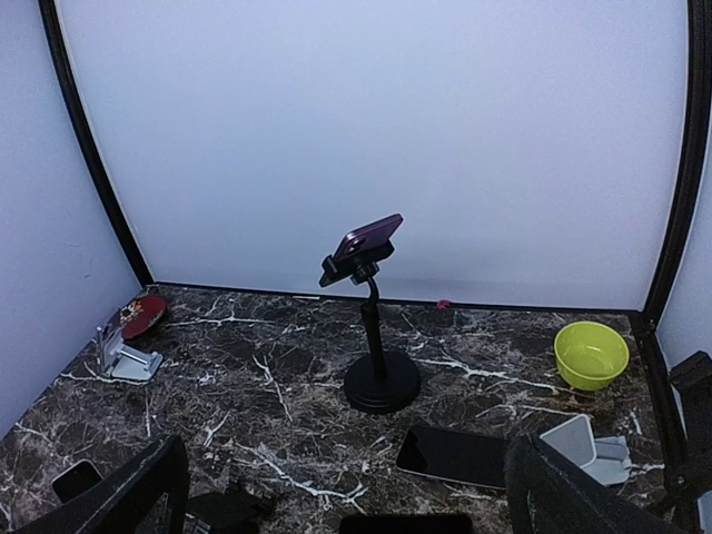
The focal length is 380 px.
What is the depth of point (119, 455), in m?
0.48
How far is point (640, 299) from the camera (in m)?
0.55
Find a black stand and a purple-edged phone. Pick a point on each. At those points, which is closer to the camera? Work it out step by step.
Black stand: pixel (382, 383), depth ~ 52.2 cm
Purple-edged phone: pixel (374, 234), depth ~ 38.3 cm
Comparison: 38.3 < 52.2
Closer: purple-edged phone
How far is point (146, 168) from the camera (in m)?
0.76
